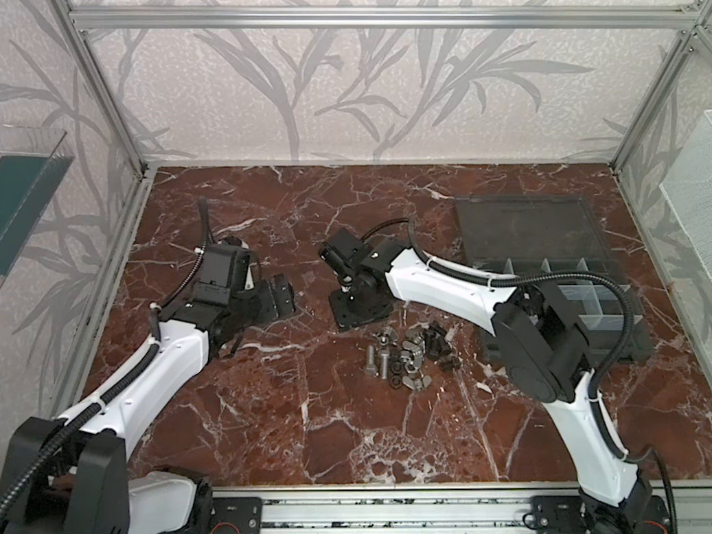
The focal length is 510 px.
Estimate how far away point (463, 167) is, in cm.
124.0
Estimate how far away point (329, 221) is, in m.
1.130
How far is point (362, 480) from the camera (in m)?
0.796
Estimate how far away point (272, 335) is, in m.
0.956
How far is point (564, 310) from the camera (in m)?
0.579
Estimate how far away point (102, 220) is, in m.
1.138
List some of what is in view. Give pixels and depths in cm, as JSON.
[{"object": "aluminium base rail", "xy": [314, 515], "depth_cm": 77.5}, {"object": "pile of screws and nuts", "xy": [406, 359], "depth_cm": 91.2}, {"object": "clear plastic organizer box", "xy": [517, 237], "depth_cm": 110.4}]
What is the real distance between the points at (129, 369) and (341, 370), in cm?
46.2
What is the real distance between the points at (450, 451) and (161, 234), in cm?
73.1
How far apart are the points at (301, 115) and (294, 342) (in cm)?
52.0
